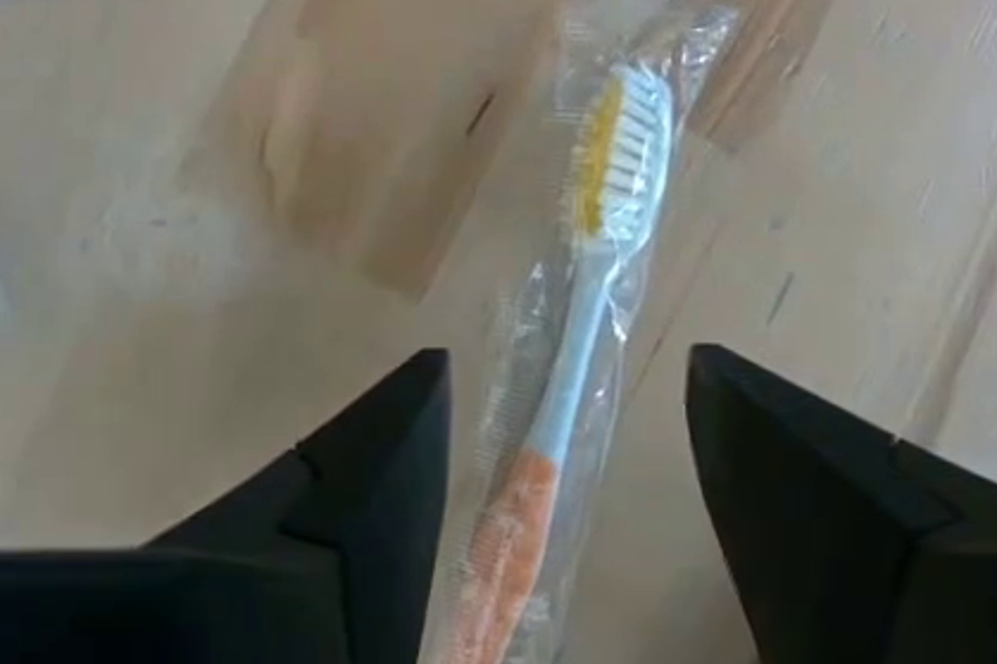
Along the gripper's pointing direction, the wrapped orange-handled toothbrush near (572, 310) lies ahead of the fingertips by 15 millimetres.
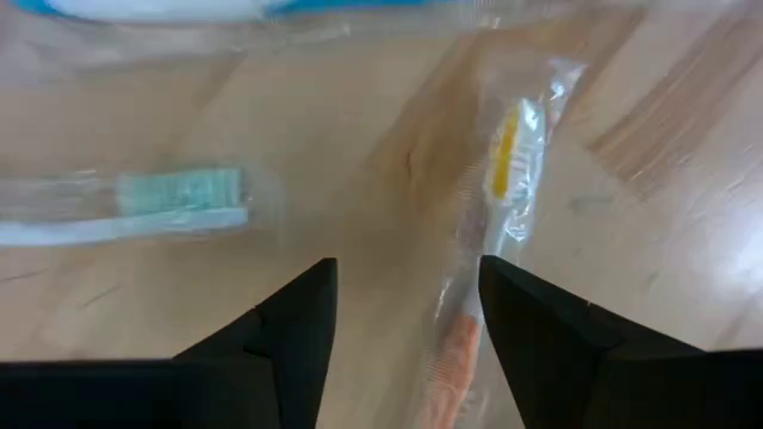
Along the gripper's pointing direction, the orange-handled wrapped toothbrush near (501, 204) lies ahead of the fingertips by 15 millimetres.
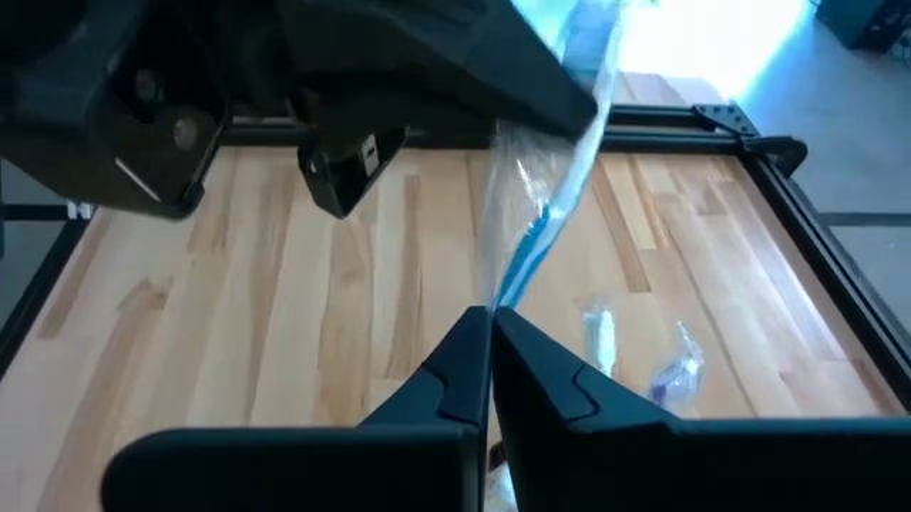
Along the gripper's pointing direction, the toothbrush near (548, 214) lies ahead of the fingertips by 27 millimetres.
